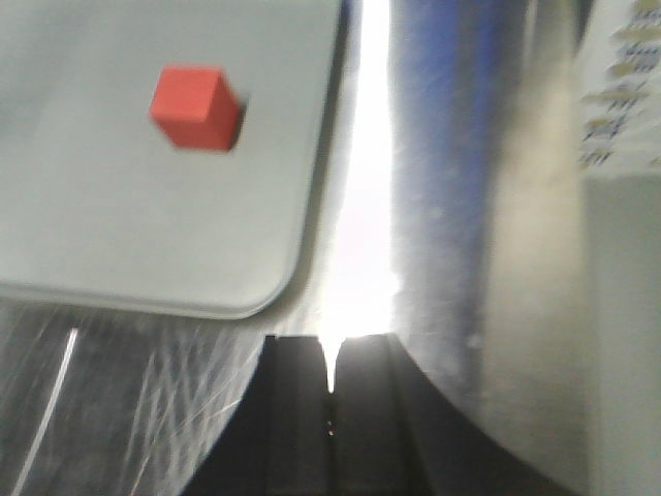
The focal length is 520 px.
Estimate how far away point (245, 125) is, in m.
0.308
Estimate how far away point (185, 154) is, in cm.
30.8
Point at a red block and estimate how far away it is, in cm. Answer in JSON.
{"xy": [196, 107], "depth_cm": 27.6}
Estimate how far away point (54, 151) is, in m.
0.322
